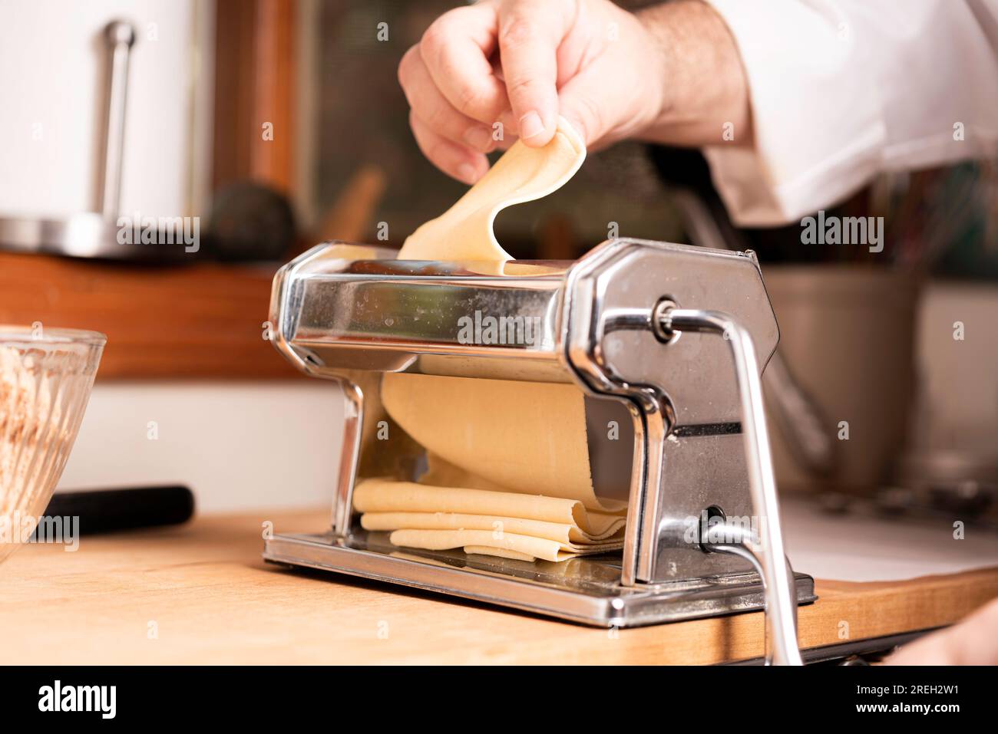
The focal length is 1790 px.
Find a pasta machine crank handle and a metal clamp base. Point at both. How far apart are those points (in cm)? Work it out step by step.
Pasta machine crank handle: at (757, 477), depth ≈ 68.5 cm
Metal clamp base: at (531, 581), depth ≈ 72.8 cm
Difference in the image plane ≈ 9.7 cm
Depth difference = 72.8 - 68.5 = 4.3 cm
Distance = √(difference in the image plane² + depth difference²) = √(9.7² + 4.3²) = 10.6 cm
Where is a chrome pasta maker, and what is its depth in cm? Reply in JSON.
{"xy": [622, 363], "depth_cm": 70.1}
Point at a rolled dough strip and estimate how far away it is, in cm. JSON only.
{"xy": [477, 505], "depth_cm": 78.4}
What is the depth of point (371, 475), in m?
0.854
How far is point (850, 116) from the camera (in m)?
1.040
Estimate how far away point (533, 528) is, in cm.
76.4
